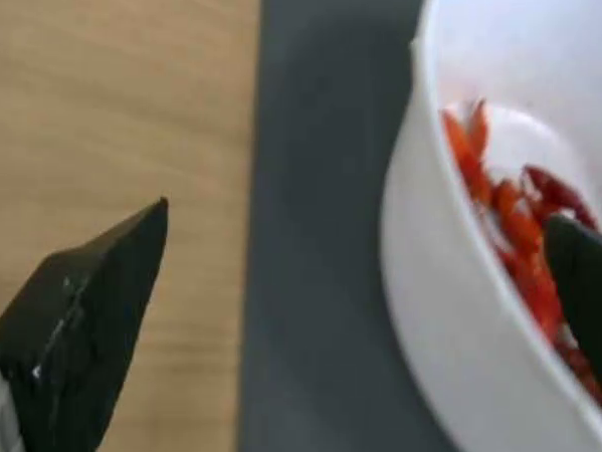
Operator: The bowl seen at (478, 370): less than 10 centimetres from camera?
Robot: No
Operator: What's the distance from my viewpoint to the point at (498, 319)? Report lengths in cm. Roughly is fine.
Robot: The range from the camera to the point at (498, 319) is 16 centimetres.
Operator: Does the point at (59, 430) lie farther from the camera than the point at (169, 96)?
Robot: No
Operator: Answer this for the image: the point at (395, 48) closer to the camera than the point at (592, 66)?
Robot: No
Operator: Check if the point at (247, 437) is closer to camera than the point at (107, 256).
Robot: No
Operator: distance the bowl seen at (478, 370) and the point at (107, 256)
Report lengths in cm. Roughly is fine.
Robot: As the crow flies, the bowl seen at (478, 370) to the point at (107, 256) is 14 centimetres.
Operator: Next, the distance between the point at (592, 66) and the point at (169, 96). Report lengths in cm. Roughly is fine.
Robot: The vector from the point at (592, 66) to the point at (169, 96) has a length of 25 centimetres.
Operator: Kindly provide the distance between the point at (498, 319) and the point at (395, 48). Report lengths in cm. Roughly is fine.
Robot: The real-world distance between the point at (498, 319) and the point at (395, 48) is approximately 21 centimetres.
